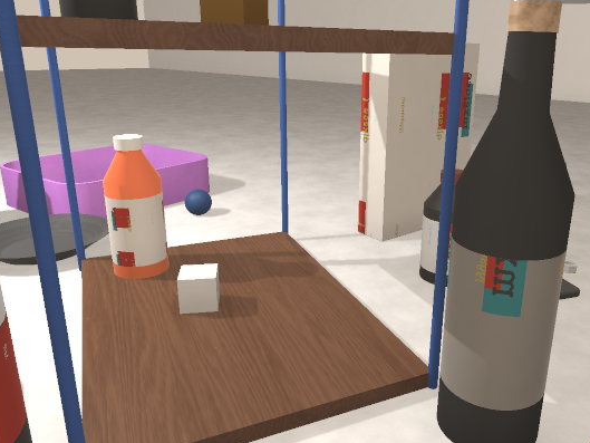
Q1. When you look at this photo, can you tell me which of the two, the bottle at [135, 211] or point [28, 437], is positioned farther away from the camera that took it?
A1. the bottle at [135, 211]

Q2. What distance separates the cube at [199, 288] from the bottle at [135, 211]?
A2. 5.0 inches

Q3. Checking: how far is the ball at [197, 202] from my camera right now?
A3. 34.2 inches

Q4. How far off is the ball at [197, 202] from point [499, 145]?
A4. 24.6 inches

Q5. Need depth of point [399, 221] from the camera.
A5. 30.4 inches

Q6. When you look at this picture and think about how far things are from the camera, which would you say is nearer, the cube at [199, 288] or point [92, 127]?
A6. the cube at [199, 288]

Q7. whats closer to the camera point [499, 145] or point [145, 171]
A7. point [499, 145]

